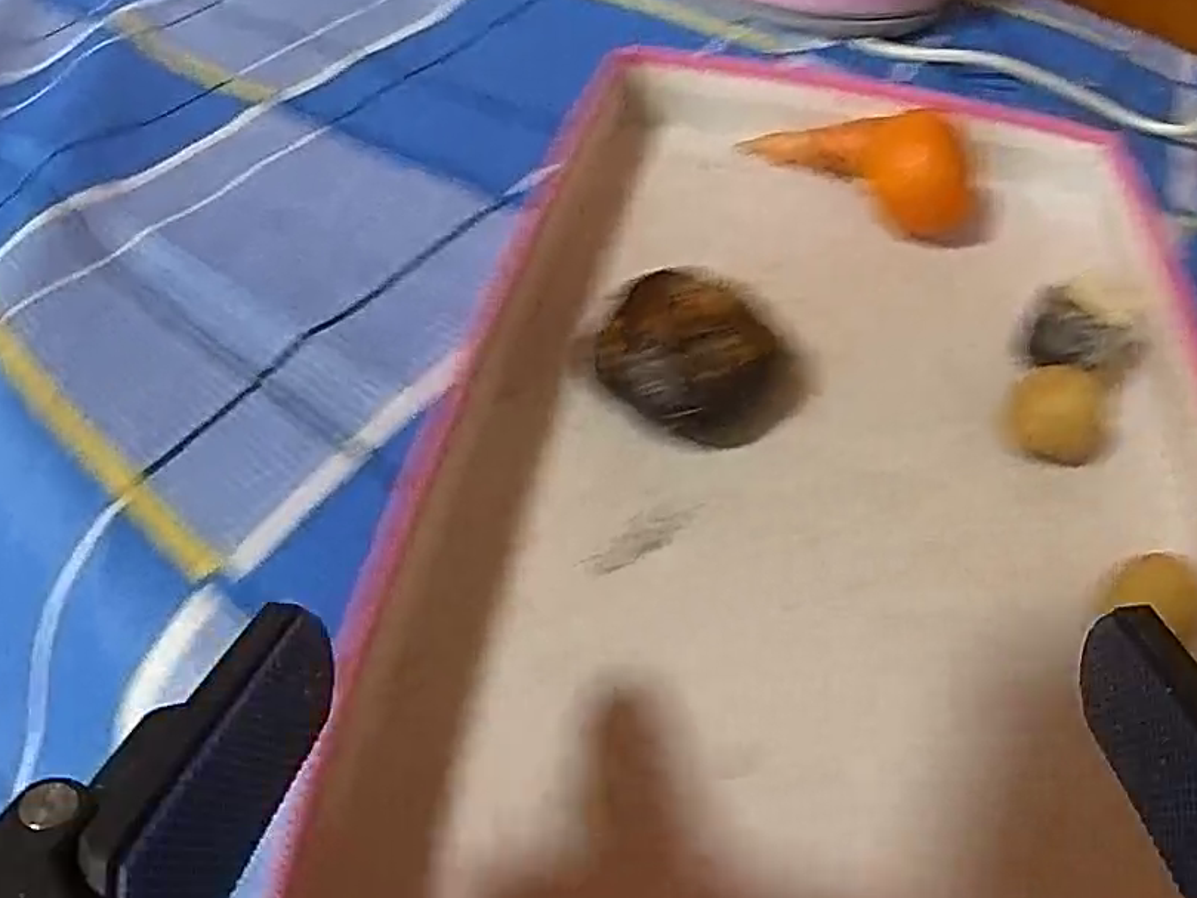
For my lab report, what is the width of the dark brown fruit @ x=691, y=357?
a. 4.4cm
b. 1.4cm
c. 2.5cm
a
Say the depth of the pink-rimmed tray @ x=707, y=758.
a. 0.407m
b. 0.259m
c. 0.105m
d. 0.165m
d
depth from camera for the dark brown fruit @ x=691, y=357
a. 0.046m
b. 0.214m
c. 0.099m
b
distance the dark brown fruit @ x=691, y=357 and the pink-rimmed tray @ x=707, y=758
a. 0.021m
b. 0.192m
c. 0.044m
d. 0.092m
d
